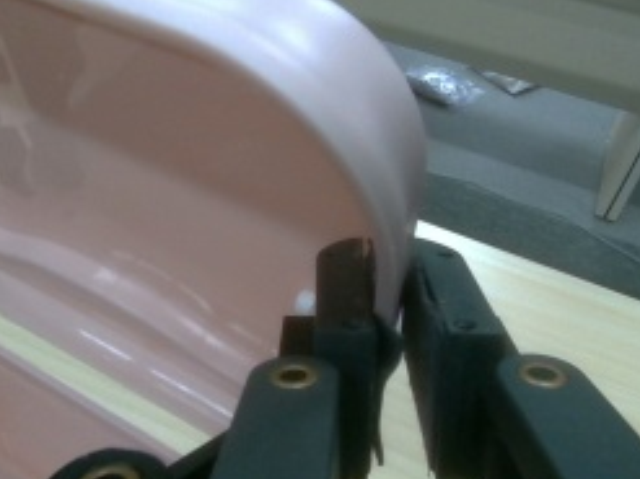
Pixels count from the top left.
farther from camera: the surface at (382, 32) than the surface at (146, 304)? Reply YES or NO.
YES
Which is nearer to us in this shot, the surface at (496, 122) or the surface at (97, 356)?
Should be the surface at (97, 356).
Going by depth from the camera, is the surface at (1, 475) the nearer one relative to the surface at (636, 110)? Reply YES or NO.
YES
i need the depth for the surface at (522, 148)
The depth is 158.5cm.
